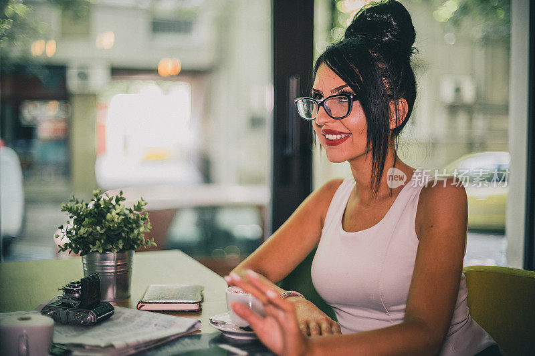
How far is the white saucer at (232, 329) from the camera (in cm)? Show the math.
Edge pixels: (214, 315), (252, 340)
Physical size ≈ 10.5 cm
Size in pixels = √((252 - 214)² + (340 - 315)²) = 45 px
Focal length ≈ 480 px
Depth = focal length · physical size / size in pixels = 480 · 10.5 / 45 = 112.0 cm
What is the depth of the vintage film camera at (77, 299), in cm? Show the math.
Edge pixels: (41, 313), (100, 286)
Physical size ≈ 15.7 cm
Size in pixels = √((100 - 41)² + (313 - 286)²) = 65 px
Depth = focal length · physical size / size in pixels = 480 · 15.7 / 65 = 115.9 cm
